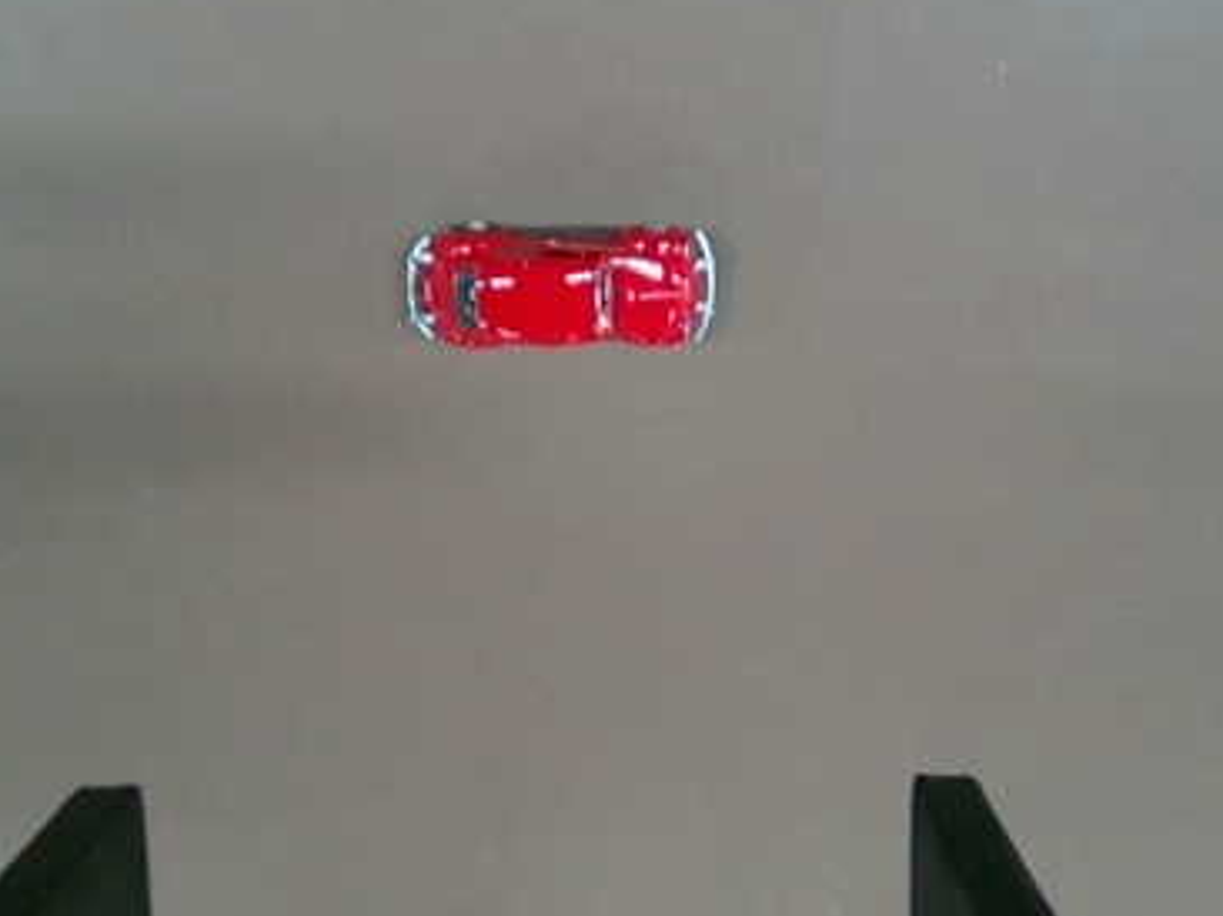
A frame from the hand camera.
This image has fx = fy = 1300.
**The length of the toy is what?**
My estimate is 12.0 centimetres.

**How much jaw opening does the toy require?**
Roughly 4.5 centimetres.

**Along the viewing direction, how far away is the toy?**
Depth: 48.5 centimetres.

